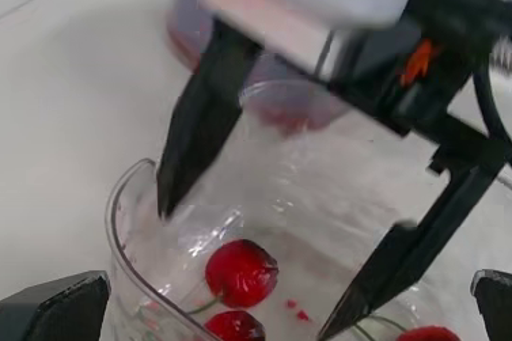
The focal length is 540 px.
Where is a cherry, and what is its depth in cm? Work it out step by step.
Position in the image: (241, 272)
Edges: (217, 249), (265, 298)
Size in pixels = √((265 − 217)² + (298 − 249)²) = 69 px
Physical size ≈ 3.2 cm
Distance from the camera = focal length × physical size ÷ size in pixels = 540 × 3.2 ÷ 69 = 25.0 cm
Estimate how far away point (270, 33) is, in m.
0.12
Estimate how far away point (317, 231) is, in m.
0.28
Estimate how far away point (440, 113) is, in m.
0.16
